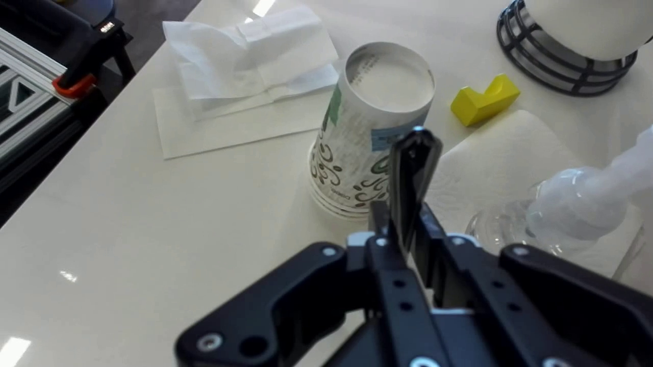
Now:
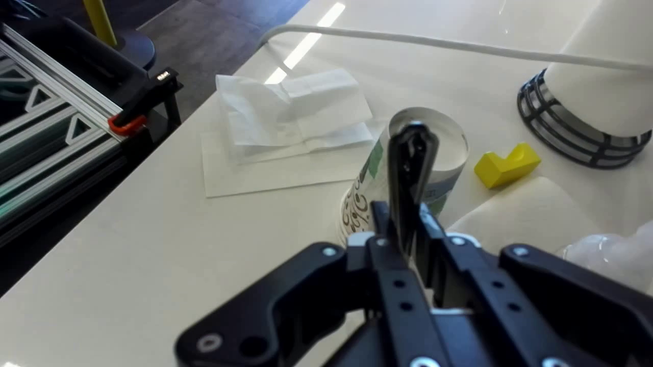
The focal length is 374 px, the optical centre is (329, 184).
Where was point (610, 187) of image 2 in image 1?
[592, 116]
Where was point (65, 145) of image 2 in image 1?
[10, 113]
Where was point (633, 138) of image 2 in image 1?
[618, 61]
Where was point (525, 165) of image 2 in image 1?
[504, 98]
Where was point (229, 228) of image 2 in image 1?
[192, 189]
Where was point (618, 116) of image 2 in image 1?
[601, 38]
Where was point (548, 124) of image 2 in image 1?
[528, 52]
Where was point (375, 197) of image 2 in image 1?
[339, 145]
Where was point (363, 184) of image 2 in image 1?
[326, 133]
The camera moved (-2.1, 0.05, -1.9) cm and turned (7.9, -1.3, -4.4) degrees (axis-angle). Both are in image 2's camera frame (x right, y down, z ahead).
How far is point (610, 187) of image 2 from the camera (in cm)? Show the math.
Match in image 1: (592, 116)
Lens distortion: small
Without the rotation = (592, 116) rotated by (-7.9, 1.3, 4.4) degrees = (604, 188)
Shift in x = 604 − 610 = -6 px, too small to triangulate
Depth ≈ 45.2 cm
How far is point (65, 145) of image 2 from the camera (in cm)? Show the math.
Match in image 1: (10, 113)
Lens distortion: small
Without the rotation = (10, 113) rotated by (-7.9, 1.3, 4.4) degrees = (35, 143)
Shift in x = 35 − 65 = -30 px
Pixels from centre = 35 − 329 = -294 px
Depth = (focal length × move right − pixels from centre × move ahead) / shift = (374 × (-2.1) − (-294) × (-1.9)) / (-30) = (-785.4 − 558.6) / (-30) = -1344 / (-30) = 44.8 cm
